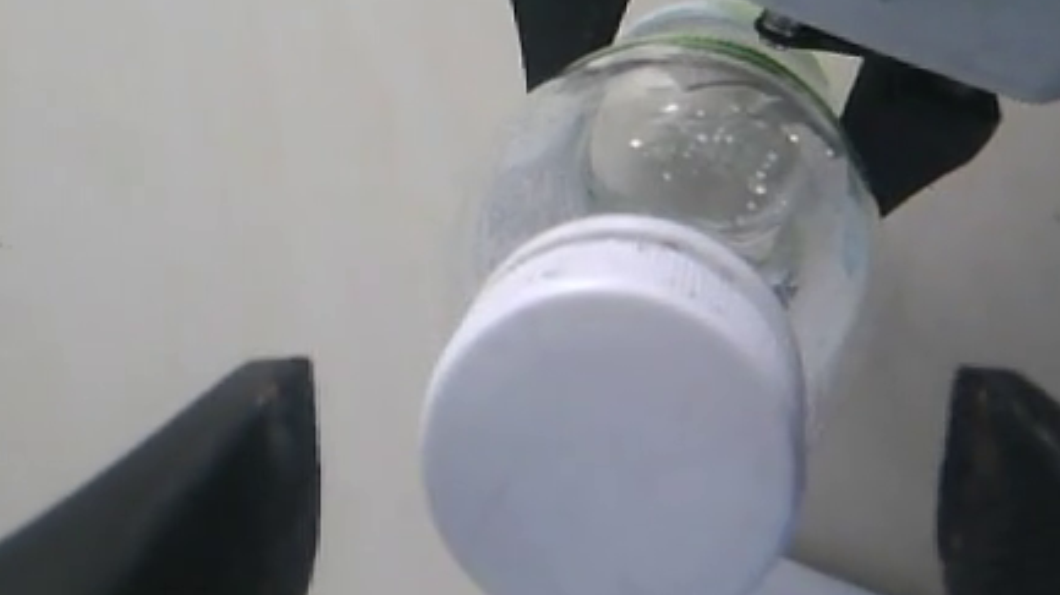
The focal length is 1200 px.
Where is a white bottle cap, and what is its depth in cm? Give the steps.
Pixel: (615, 417)
Opposite edges: (424, 428), (804, 428)
Size in the image = 804 − 424 = 380 px
Actual size ≈ 3.8 cm
Distance = focal length × actual size ÷ size in the image = 1200 × 3.8 ÷ 380 = 12.0 cm
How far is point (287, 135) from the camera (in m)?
0.408
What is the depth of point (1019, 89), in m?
0.172
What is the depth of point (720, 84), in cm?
17.7
